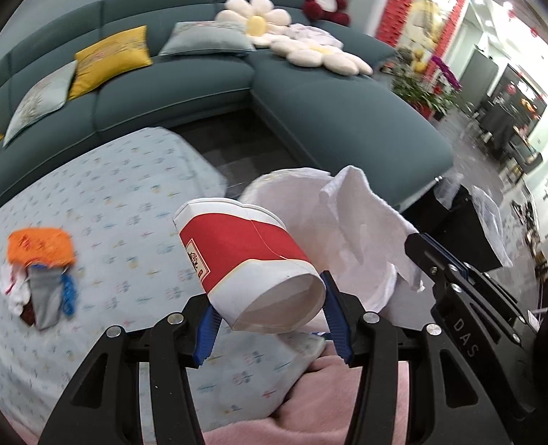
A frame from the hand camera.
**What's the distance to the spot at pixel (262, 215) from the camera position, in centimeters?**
The camera is 13.5 centimeters from the spot at pixel (262, 215).

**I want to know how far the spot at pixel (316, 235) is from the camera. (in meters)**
Estimated at 0.474 meters.

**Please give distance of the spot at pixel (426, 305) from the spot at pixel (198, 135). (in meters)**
1.230 meters

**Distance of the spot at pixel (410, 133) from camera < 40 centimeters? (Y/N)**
N

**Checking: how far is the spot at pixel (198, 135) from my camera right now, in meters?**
Around 1.068 meters.

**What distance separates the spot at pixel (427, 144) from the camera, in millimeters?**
Approximately 684 millimeters.

